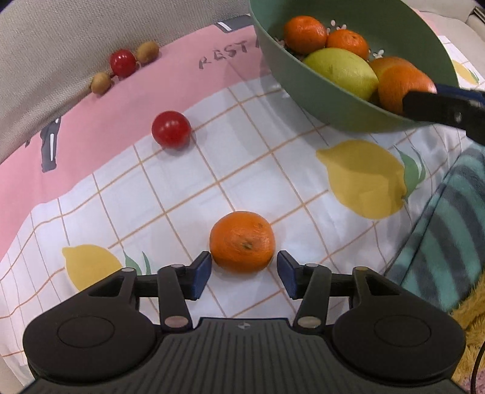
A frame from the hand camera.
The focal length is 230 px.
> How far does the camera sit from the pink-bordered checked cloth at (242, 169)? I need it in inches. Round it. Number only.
7
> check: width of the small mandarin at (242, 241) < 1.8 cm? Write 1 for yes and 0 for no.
0
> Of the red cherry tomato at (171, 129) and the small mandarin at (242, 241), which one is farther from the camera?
red cherry tomato
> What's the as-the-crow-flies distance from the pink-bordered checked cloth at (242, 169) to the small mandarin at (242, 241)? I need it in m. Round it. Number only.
0.06
